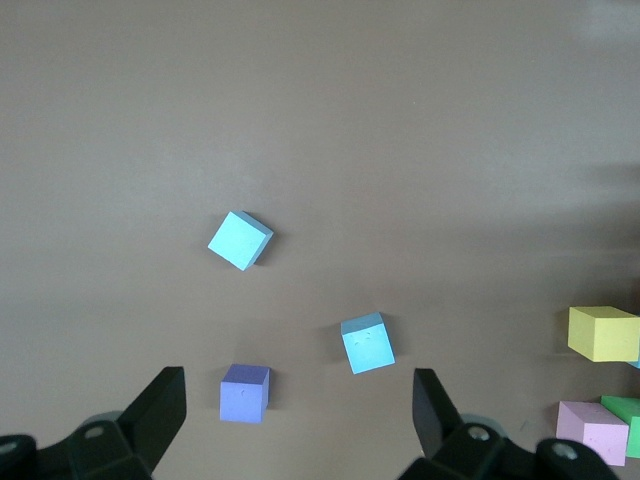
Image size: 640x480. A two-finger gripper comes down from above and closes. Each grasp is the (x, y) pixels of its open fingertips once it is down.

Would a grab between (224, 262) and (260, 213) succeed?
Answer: Yes

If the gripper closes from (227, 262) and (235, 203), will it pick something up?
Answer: Yes

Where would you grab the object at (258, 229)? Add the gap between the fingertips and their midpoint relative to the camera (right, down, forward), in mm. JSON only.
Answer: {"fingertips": [[219, 223], [266, 254]], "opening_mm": 81, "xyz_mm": [-115, -8, 556]}

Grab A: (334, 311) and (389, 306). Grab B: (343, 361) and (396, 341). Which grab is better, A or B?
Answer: B

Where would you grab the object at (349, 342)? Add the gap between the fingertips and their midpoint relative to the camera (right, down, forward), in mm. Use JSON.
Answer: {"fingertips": [[340, 348], [393, 333]], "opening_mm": 81, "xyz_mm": [64, 141, 566]}

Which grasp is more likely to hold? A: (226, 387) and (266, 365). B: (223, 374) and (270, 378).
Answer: B

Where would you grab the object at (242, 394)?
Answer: [[218, 402], [274, 393]]

